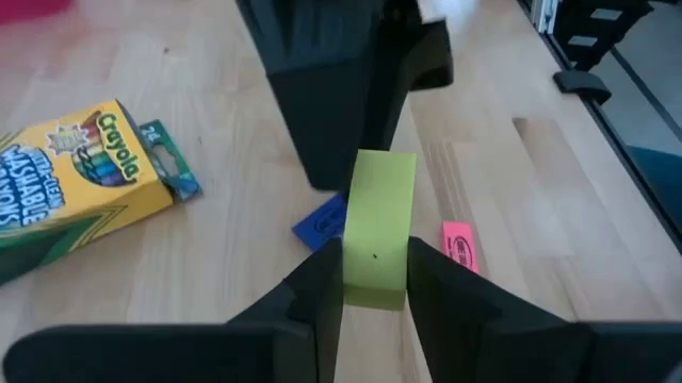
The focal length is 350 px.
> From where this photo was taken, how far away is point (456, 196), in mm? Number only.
249
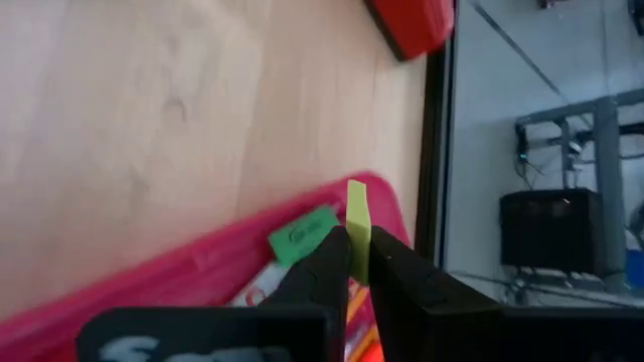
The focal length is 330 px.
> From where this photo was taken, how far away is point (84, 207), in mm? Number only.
141
